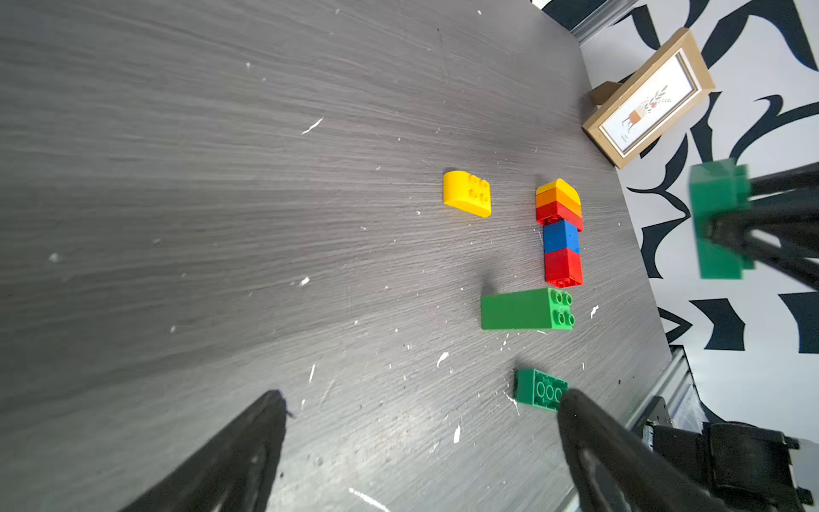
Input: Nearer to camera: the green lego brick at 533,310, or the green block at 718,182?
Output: For the green lego brick at 533,310 versus the green block at 718,182, closer to the camera is the green block.
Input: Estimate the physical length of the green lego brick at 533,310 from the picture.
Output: The longest visible dimension of the green lego brick at 533,310 is 3.1 in.
